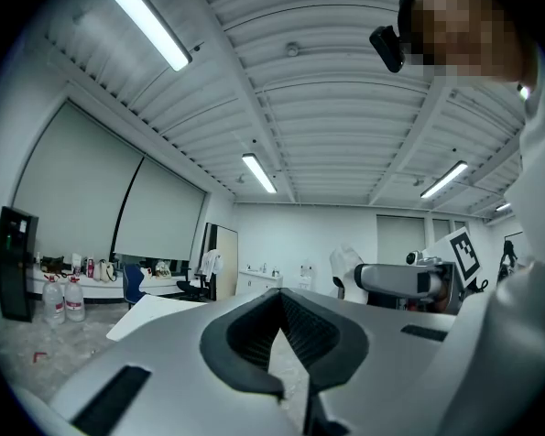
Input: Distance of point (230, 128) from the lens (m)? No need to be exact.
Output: about 1.9 meters
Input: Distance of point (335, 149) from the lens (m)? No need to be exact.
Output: about 1.9 meters
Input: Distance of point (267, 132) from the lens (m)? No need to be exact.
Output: about 1.7 meters
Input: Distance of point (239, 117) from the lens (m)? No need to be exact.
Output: about 1.7 meters
